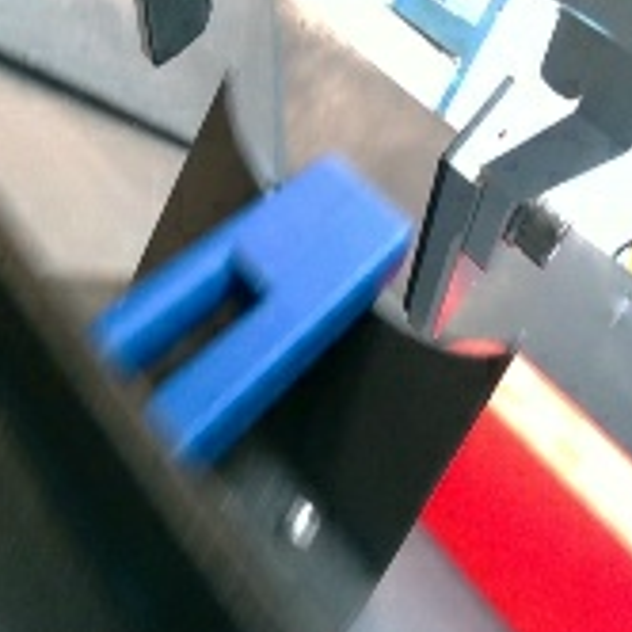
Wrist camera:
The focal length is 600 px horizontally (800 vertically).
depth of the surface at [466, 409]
Estimated at 17.7 cm.
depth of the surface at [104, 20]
Estimated at 39.4 cm.
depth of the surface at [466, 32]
Estimated at 301.4 cm.
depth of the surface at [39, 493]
Estimated at 12.8 cm.
